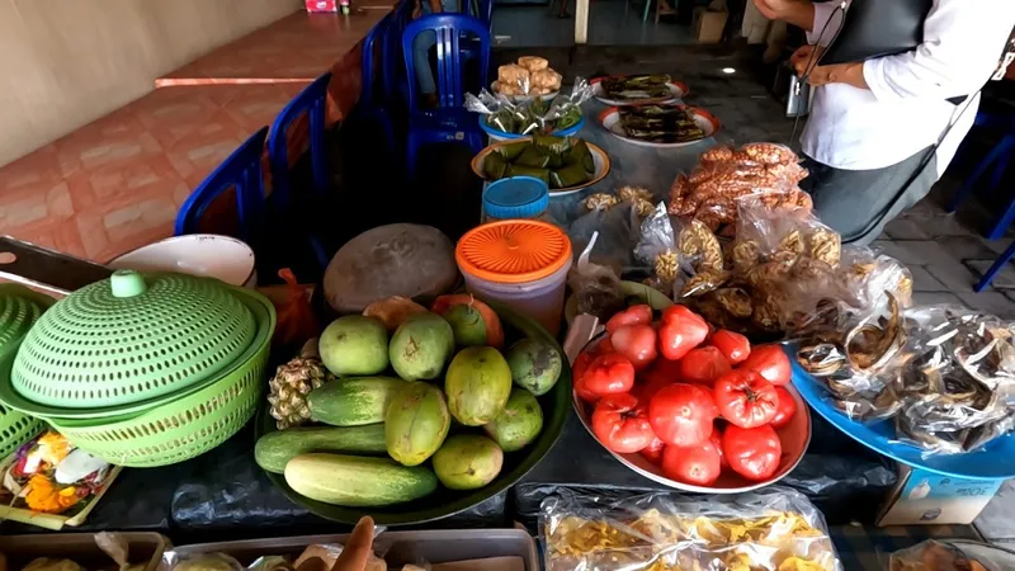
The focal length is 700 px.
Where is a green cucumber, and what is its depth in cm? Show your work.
Location: (358, 480)
Opposite edges: (286, 475), (435, 485)
Apparent span = sqrt((435 - 286)^2 + (485 - 475)^2) = 149 px
Physical span: about 19.1 cm
Depth = focal length * physical span / apparent span = 700 * 19.1 / 149 = 89.7 cm
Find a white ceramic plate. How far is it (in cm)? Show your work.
Location: (728, 477)
Opposite edges: (586, 429), (802, 454)
Apparent span = sqrt((802 - 586)^2 + (454 - 429)^2) = 217 px
Physical span: about 31.3 cm
Depth = focal length * physical span / apparent span = 700 * 31.3 / 217 = 101.0 cm
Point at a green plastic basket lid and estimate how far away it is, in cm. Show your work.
Location: (132, 341)
Opposite edges: (13, 369), (249, 311)
Apparent span = sqrt((249 - 13)^2 + (369 - 311)^2) = 243 px
Physical span: about 31.4 cm
Depth = focal length * physical span / apparent span = 700 * 31.4 / 243 = 90.5 cm
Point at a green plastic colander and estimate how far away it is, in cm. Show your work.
Location: (185, 413)
Opposite edges: (97, 456), (267, 359)
Apparent span = sqrt((267 - 97)^2 + (456 - 359)^2) = 196 px
Physical span: about 26.8 cm
Depth = focal length * physical span / apparent span = 700 * 26.8 / 196 = 95.7 cm
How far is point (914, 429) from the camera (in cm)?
99.9
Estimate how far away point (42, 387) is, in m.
0.882
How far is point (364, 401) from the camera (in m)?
0.929
